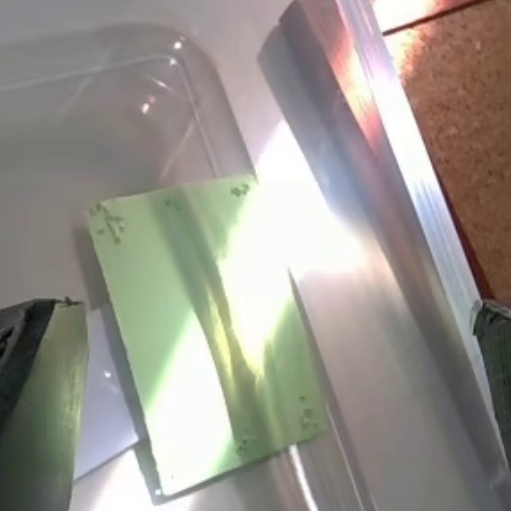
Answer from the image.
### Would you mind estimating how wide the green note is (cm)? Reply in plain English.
About 5.0 cm, judging by the image.

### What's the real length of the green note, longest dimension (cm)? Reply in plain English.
My estimate is 7.6 cm.

